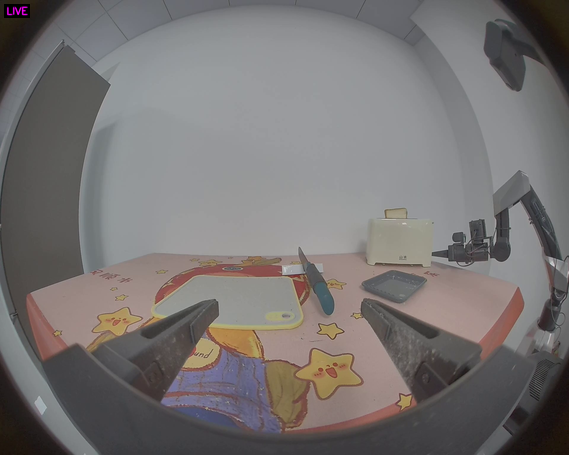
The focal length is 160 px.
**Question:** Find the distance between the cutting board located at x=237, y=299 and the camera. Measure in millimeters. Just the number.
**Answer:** 266

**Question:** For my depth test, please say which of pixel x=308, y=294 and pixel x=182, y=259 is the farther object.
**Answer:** pixel x=182, y=259

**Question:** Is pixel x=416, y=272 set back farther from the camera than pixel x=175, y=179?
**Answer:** No.

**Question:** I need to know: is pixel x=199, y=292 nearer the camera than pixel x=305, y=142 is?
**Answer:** Yes.

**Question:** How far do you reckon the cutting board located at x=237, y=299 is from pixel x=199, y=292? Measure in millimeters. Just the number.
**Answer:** 90

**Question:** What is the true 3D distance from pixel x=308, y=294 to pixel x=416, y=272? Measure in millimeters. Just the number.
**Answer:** 349

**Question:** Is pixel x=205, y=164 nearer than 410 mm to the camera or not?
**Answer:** No.

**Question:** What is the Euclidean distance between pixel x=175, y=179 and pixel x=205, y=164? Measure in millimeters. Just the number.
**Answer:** 160

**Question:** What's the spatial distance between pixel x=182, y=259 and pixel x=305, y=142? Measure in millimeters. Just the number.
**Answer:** 711

